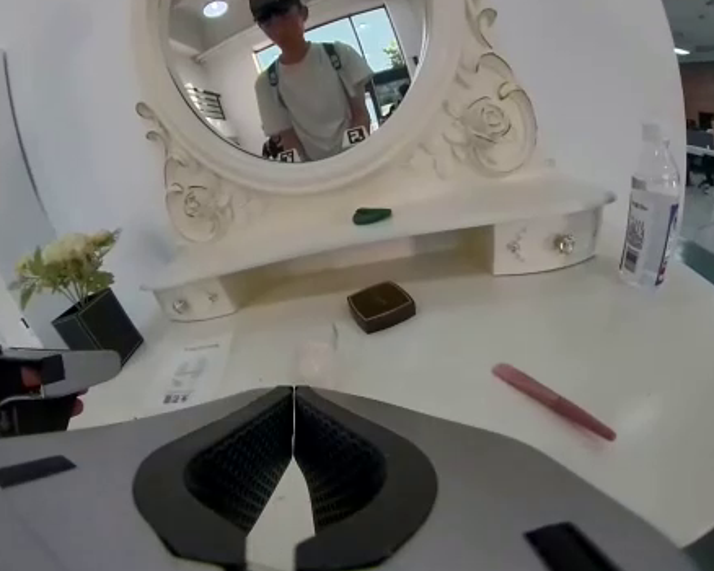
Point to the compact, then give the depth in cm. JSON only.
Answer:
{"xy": [382, 305], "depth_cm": 28.7}

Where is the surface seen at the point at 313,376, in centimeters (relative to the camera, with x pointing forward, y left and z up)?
(23.7, 4.1, -9.0)

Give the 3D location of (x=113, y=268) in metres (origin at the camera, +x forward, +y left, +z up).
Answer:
(0.477, 0.665, 0.035)

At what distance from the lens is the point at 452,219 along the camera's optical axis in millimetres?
281

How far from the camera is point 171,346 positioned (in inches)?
12.41

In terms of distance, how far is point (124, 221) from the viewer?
0.406m

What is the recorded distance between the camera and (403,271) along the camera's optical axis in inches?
15.03

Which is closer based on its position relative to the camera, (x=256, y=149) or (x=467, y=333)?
(x=467, y=333)

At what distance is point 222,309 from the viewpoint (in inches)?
14.21

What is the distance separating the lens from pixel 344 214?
0.387 metres

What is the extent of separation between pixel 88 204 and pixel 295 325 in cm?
65.5

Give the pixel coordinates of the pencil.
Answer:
[553, 403]

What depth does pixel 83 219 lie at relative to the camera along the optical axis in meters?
0.403

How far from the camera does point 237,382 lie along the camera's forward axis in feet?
0.785

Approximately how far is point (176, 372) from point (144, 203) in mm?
386

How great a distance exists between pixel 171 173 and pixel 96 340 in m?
0.322

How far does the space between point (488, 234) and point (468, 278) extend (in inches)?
2.45

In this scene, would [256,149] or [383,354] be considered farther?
[256,149]
